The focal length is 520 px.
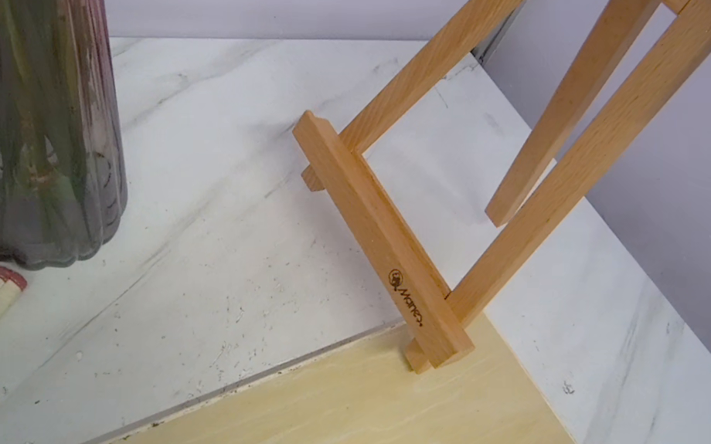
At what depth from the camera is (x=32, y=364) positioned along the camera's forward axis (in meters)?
0.263

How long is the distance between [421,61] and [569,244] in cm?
29.3

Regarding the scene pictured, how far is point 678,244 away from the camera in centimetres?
62.4

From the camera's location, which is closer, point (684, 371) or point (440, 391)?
point (440, 391)

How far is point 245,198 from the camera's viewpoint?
407 mm

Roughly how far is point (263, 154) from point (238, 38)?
0.180 metres

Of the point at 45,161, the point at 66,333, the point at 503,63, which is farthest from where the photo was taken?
the point at 503,63

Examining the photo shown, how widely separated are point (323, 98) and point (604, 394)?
350 mm

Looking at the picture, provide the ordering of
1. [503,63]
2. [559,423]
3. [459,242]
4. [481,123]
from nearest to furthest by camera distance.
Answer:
1. [559,423]
2. [459,242]
3. [481,123]
4. [503,63]

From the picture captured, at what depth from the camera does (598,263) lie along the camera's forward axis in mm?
550

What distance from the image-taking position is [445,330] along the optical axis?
32.3cm

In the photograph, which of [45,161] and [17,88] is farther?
[45,161]

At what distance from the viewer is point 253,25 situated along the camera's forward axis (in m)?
0.562

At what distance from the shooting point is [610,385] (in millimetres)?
452

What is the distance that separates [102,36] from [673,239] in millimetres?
609

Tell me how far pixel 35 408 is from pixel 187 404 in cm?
8.2

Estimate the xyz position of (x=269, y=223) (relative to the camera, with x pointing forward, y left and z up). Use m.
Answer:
(0.402, 0.069, -0.002)

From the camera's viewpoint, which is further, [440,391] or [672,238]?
[672,238]

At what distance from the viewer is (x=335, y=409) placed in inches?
12.84

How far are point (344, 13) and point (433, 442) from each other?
1.485 ft

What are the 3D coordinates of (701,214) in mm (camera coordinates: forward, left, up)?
(604, -353, 2)

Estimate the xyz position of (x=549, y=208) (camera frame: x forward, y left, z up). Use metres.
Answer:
(0.305, -0.103, 0.005)

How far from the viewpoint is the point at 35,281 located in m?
0.292
